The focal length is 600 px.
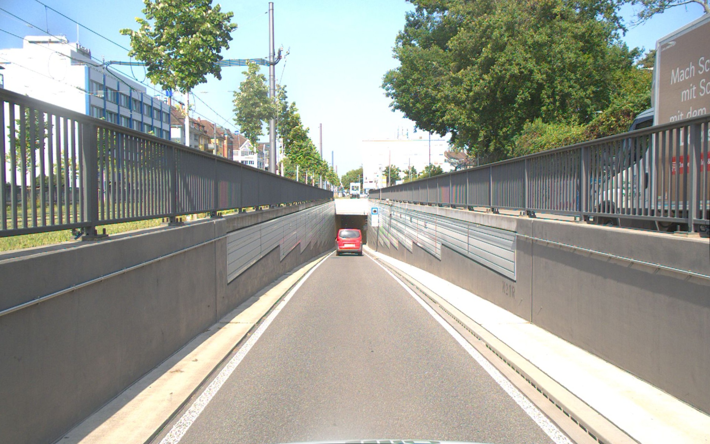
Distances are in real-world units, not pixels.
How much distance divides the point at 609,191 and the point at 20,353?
6255mm

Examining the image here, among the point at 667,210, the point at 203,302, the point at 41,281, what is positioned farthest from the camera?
the point at 203,302

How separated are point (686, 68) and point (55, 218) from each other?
7.36m

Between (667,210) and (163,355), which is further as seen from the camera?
(163,355)

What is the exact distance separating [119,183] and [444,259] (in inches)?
511

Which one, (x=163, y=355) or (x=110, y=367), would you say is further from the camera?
(x=163, y=355)

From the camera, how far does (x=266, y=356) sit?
23.1 ft

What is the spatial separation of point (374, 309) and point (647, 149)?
6177 millimetres

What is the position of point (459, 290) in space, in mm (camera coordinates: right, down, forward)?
(2367, 1655, 14382)

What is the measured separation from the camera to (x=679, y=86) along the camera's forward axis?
7776mm

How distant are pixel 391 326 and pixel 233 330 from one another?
7.98 ft

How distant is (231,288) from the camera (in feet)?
33.2

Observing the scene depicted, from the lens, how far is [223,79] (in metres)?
14.2

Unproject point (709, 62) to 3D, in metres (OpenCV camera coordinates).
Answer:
(4.13, -1.76, 7.07)

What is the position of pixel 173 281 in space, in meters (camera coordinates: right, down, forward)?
(-2.11, 0.68, 6.72)

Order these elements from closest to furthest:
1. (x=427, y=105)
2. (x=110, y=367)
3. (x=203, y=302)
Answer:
(x=110, y=367) < (x=203, y=302) < (x=427, y=105)

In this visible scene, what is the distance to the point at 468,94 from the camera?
138ft

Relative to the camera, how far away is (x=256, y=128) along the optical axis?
23659 mm

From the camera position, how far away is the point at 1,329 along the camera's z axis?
337 cm

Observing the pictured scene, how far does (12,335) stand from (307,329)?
5.58 metres

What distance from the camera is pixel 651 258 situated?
571 centimetres

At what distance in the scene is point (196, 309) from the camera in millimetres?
7739
